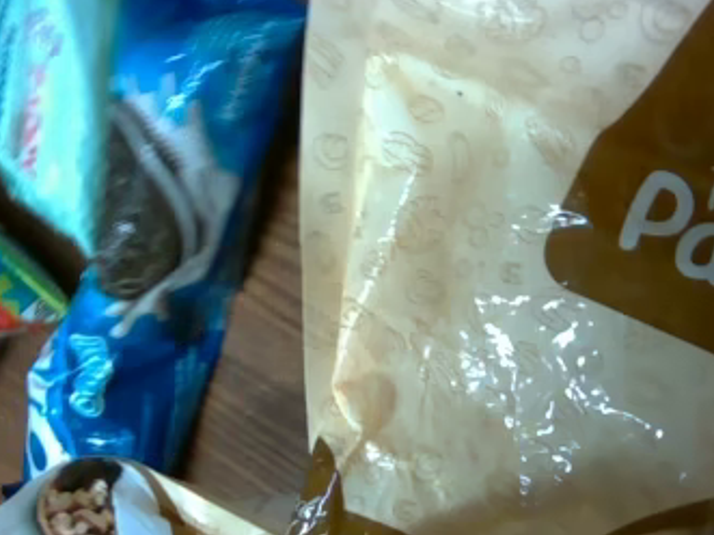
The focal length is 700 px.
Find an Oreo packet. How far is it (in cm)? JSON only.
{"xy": [212, 24], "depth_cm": 14.8}
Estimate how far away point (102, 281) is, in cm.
17.4
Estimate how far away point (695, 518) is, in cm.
13.0
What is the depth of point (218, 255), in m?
0.183
